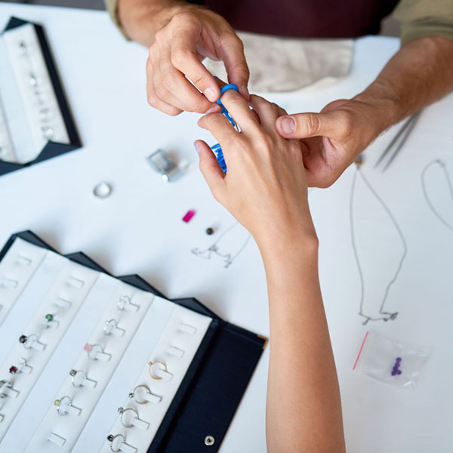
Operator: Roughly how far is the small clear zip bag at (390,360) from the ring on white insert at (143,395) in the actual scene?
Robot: 23.2 centimeters
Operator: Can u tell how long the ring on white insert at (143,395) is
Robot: 2.7 centimeters
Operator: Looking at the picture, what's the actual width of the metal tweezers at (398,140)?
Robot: 1.3 centimeters
